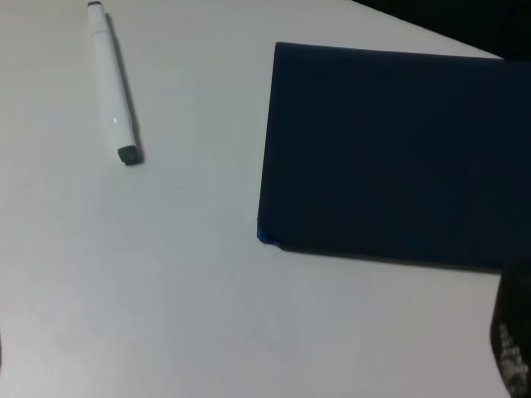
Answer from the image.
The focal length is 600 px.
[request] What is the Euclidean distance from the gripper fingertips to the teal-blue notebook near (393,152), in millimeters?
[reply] 299
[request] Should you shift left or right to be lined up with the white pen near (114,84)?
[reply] left
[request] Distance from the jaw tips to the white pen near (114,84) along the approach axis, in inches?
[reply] 12.4
